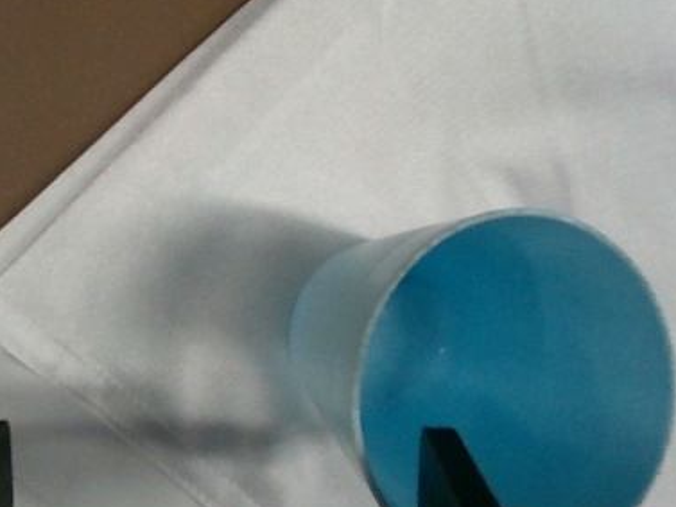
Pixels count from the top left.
3D dist the spot at pixel (x=486, y=389) to the spot at pixel (x=461, y=500):
8 centimeters
distance camera to the cup seen at (x=524, y=368):
20 centimeters
estimated depth of the spot at pixel (x=554, y=167):
23 centimeters
more distant: the spot at pixel (x=497, y=9) or the spot at pixel (x=22, y=450):
The spot at pixel (x=497, y=9)
est. distance the cup seen at (x=524, y=368) to the spot at pixel (x=497, y=9):
11 centimeters
excess range of the spot at pixel (x=589, y=20) relative to the spot at pixel (x=461, y=500):
11 centimeters
estimated depth of the spot at pixel (x=486, y=389):
20 centimeters
the spot at pixel (x=24, y=228) depth:
18 centimeters
